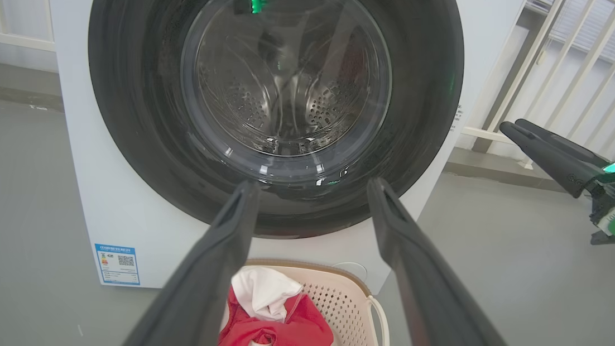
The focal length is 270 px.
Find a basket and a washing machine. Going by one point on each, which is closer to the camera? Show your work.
Basket: at (338, 292), depth ≈ 57.5 cm
Washing machine: at (276, 65), depth ≈ 41.6 cm
Comparison: 41.6 < 57.5
Answer: washing machine
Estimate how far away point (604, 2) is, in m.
1.299
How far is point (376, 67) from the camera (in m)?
0.411
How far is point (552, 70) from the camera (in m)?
1.491
